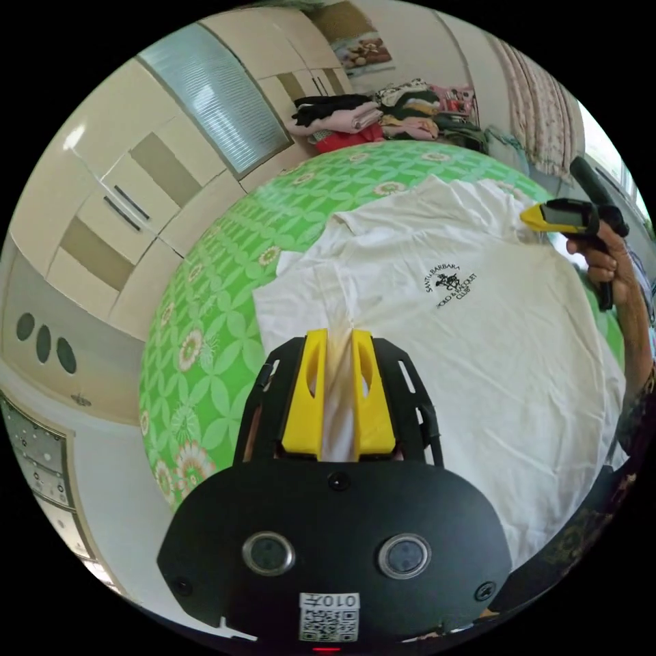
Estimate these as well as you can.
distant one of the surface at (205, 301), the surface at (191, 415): The surface at (205, 301).
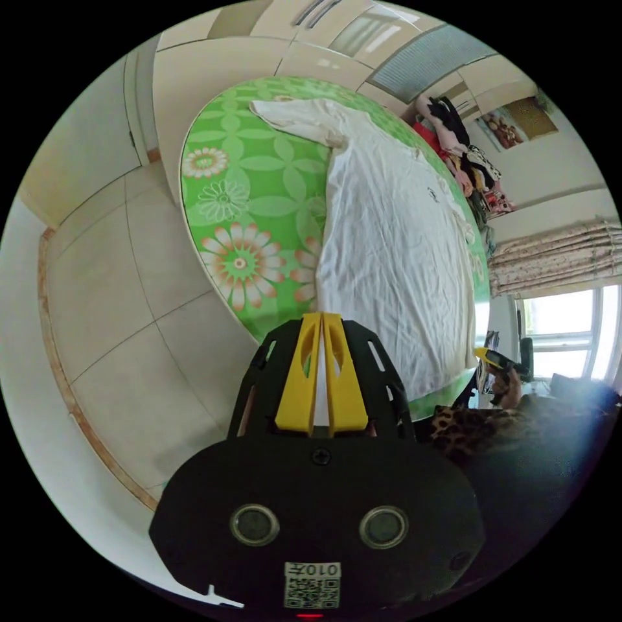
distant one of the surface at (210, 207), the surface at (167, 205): The surface at (167, 205).
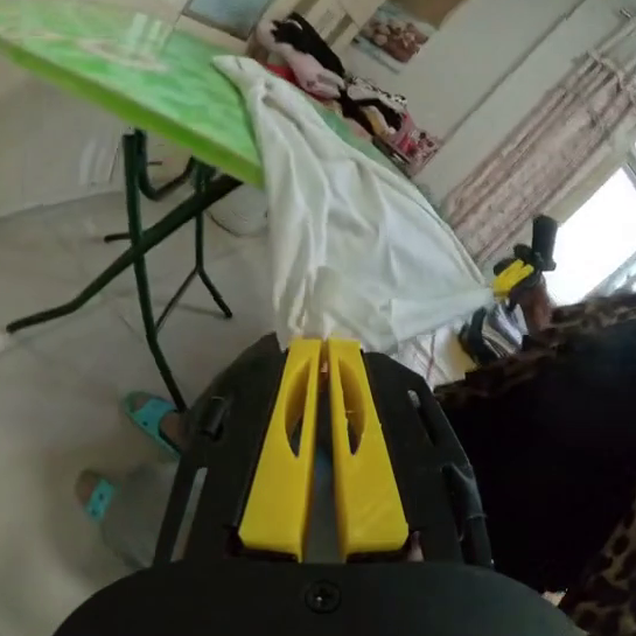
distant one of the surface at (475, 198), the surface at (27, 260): The surface at (475, 198).
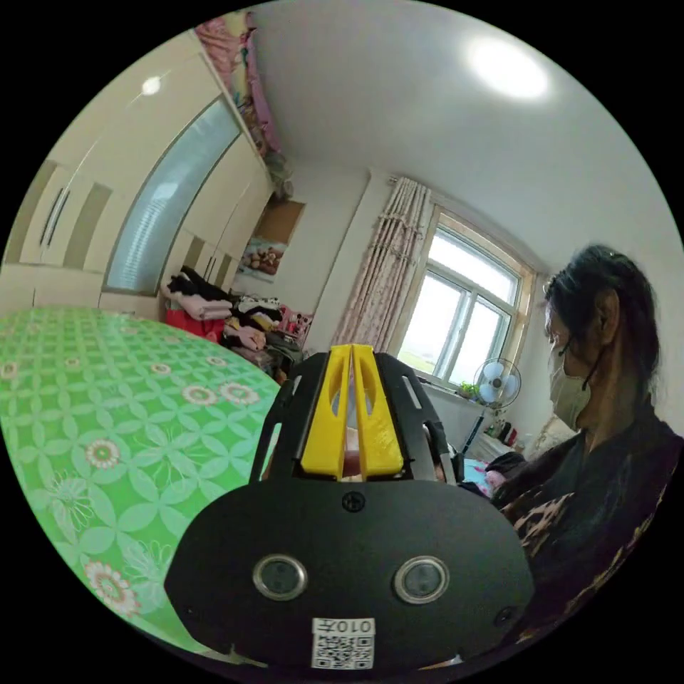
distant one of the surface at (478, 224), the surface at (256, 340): The surface at (478, 224).
